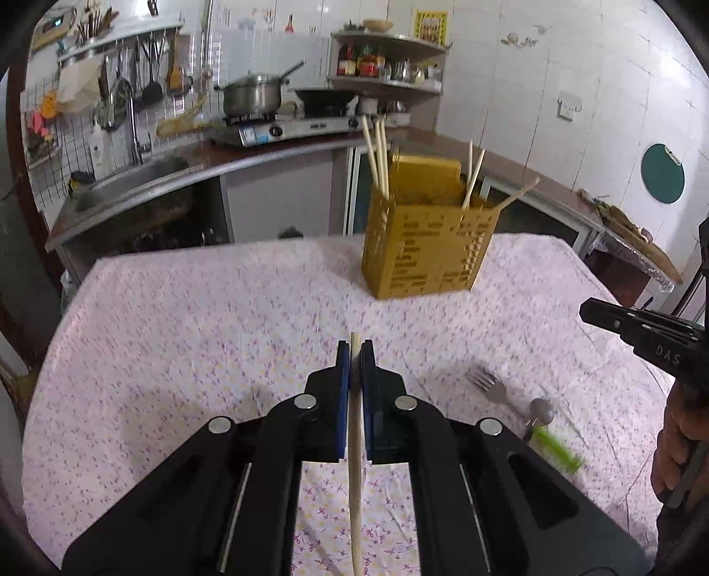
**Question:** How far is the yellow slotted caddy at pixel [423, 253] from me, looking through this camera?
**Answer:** Depth: 31.1 centimeters.

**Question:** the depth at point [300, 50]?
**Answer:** Looks like 112.1 centimeters.

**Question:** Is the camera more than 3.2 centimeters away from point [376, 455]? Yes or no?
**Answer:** yes

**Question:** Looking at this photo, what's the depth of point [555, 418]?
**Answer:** 21.7 centimeters from the camera.

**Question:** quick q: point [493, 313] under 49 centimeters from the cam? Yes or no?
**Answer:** yes

